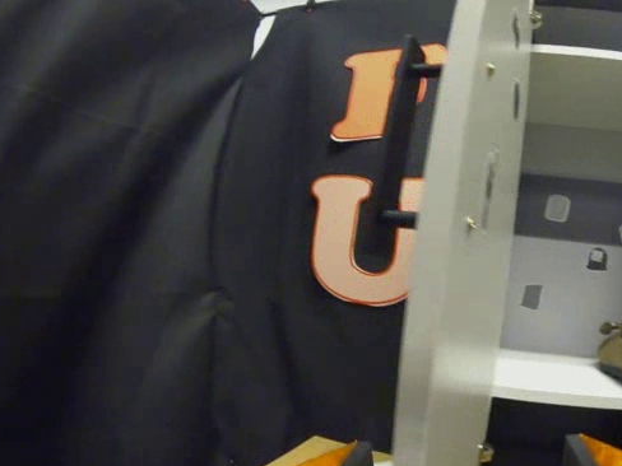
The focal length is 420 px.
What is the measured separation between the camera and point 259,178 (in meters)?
1.061

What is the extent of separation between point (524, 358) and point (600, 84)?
1.567 feet

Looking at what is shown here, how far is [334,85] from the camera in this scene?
40.62 inches

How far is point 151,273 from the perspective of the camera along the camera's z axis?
873 millimetres

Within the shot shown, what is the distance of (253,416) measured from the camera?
3.303ft

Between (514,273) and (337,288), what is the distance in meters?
0.451

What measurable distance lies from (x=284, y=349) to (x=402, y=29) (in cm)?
101.4

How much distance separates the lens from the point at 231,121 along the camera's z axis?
1.055 meters

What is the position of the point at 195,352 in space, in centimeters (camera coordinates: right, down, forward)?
(-29.7, 30.6, 92.9)

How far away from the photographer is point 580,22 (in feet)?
1.582

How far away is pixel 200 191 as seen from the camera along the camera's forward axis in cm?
97.5

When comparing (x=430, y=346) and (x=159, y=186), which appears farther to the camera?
(x=159, y=186)

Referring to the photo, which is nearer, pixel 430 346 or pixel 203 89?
pixel 430 346

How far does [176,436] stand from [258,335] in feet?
1.230

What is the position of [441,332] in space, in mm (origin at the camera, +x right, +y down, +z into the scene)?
(53, 48, 160)

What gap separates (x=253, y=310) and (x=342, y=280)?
0.262 metres

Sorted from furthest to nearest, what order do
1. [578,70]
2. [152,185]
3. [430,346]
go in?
[152,185] > [578,70] > [430,346]

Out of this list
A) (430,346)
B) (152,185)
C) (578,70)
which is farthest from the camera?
(152,185)

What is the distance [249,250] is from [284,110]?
0.428 metres

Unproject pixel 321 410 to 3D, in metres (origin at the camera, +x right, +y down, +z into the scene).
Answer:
(-0.003, 0.527, 1.001)

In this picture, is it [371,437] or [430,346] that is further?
[371,437]

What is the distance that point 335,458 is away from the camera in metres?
0.128

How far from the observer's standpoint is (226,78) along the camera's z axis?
1018mm
